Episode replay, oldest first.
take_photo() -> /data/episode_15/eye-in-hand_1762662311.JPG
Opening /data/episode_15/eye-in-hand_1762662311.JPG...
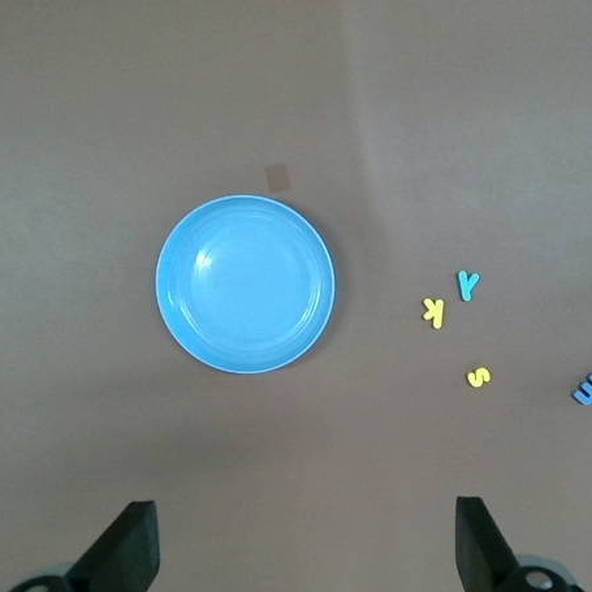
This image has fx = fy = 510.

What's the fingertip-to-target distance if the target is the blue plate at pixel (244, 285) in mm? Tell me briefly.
Close to 435 millimetres.
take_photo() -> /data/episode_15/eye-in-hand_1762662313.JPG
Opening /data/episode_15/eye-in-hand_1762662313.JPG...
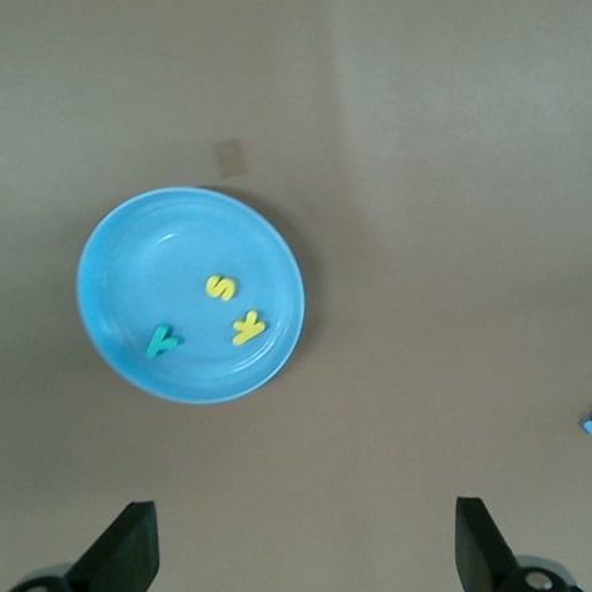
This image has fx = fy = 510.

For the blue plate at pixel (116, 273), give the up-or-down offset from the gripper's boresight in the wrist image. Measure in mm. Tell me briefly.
Roughly 76 millimetres up.
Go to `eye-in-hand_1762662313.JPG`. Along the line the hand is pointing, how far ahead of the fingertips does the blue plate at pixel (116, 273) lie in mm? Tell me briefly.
290 millimetres along the approach axis.
